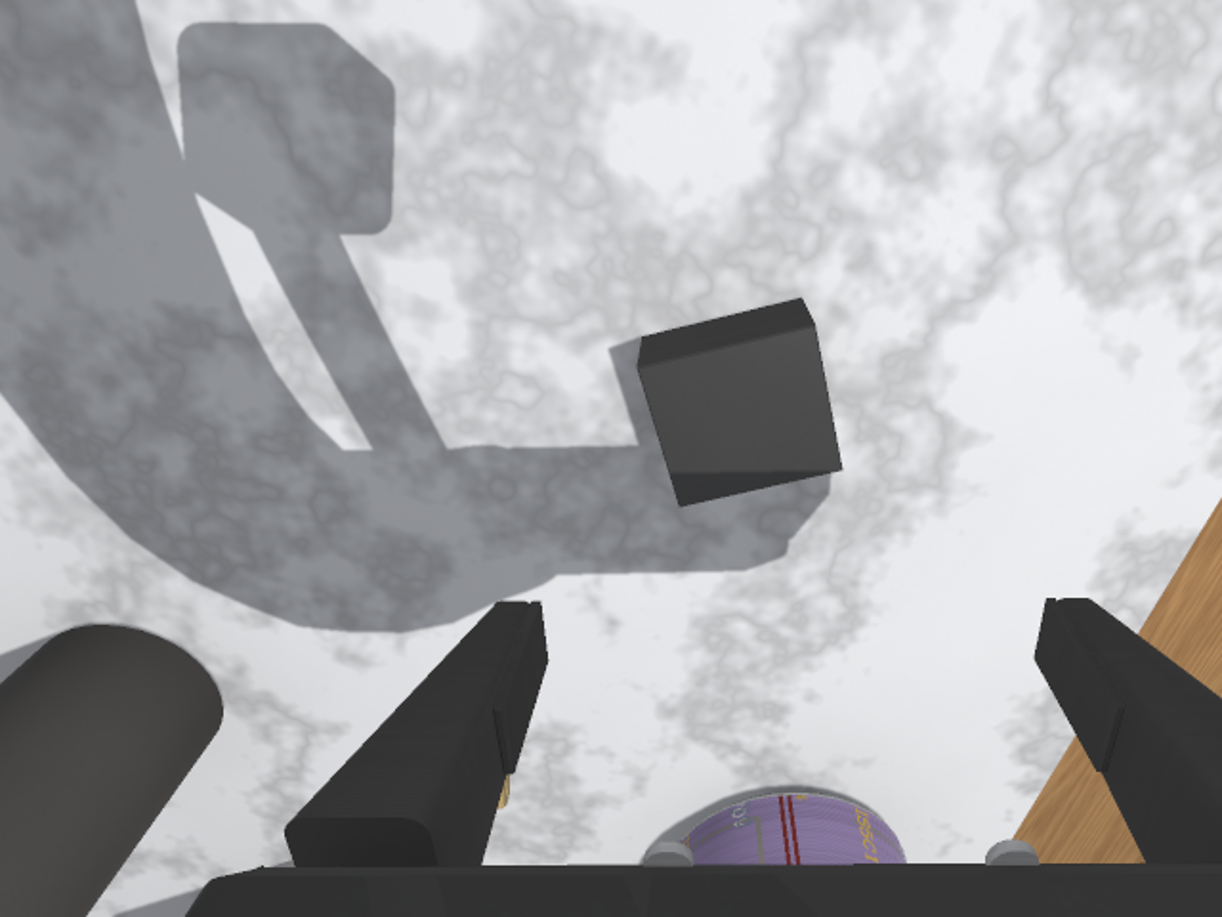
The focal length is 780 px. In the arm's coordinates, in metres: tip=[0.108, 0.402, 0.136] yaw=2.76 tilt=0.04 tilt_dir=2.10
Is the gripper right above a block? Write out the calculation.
Block: at (739, 402)
Where the gripper would land: (762, 469)
Offset right in the image ≈ -0.005 m
Offset up in the image ≈ 0.017 m
Image right, in the arm's axes = (cos(yaw), sin(yaw)) = (cos(2.76), sin(2.76)) = (-0.928, 0.372)
Image up, in the arm's axes = (-sin(yaw), cos(yaw)) = (-0.372, -0.928)
Move = offset right · image right + offset up · image up = -0.005 · (-0.928, 0.372) + 0.017 · (-0.372, -0.928) = (-0.002, -0.018) m
New position = tip + move = (0.108, 0.402) + (-0.002, -0.018) = (0.106, 0.384) m
Length of the move = √((-0.002)² + (-0.018)²) = 0.018 m
Lined up (within 0.02 m)? 0.018 < 0.02, so yes
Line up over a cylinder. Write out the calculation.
Cylinder: at (56, 776)
Where the gripper would land: (762, 469)
Offset right in the image ≈ -0.167 m
Offset up in the image ≈ -0.065 m
Image right, in the arm's axes = (cos(yaw), sin(yaw)) = (cos(2.76), sin(2.76)) = (-0.928, 0.372)
Image up, in the arm's axes = (-sin(yaw), cos(yaw)) = (-0.372, -0.928)
Move = offset right · image right + offset up · image up = -0.167 · (-0.928, 0.372) + (-0.065) · (-0.372, -0.928) = (0.179, -0.002) m
New position = tip + move = (0.108, 0.402) + (0.179, -0.002) = (0.287, 0.400) m
Length of the move = √(0.179² + (-0.002)²) = 0.179 m
Already lined up (within 0.02 m)? 0.179 ≥ 0.02, so no
